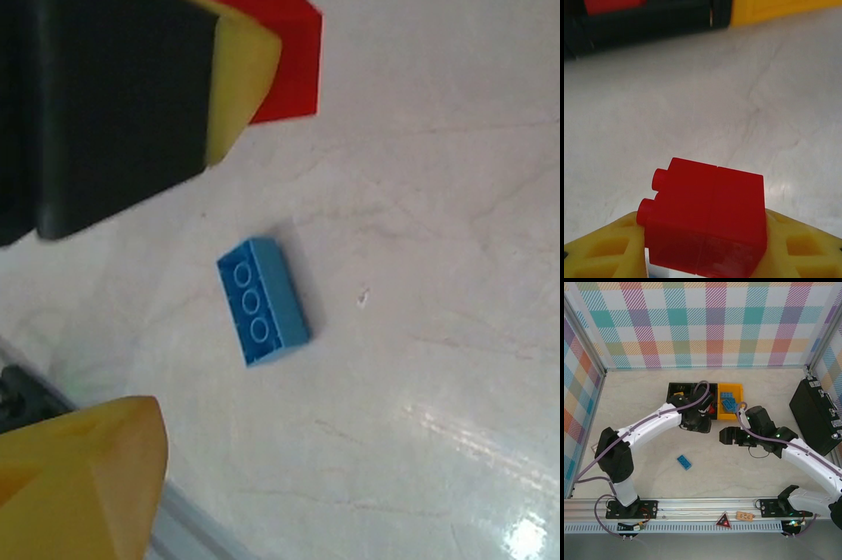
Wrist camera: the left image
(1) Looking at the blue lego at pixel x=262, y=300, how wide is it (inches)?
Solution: Around 1.5 inches across.
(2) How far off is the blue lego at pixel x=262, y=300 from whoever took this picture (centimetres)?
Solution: Around 31.0 centimetres.
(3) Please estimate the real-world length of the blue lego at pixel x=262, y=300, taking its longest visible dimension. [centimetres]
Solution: I make the blue lego at pixel x=262, y=300 about 6.4 centimetres.
